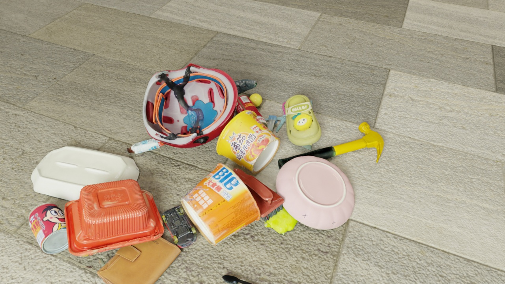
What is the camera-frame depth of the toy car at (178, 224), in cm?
78.4
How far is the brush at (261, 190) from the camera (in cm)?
81.7
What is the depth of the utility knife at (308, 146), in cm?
103.1
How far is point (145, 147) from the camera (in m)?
0.952
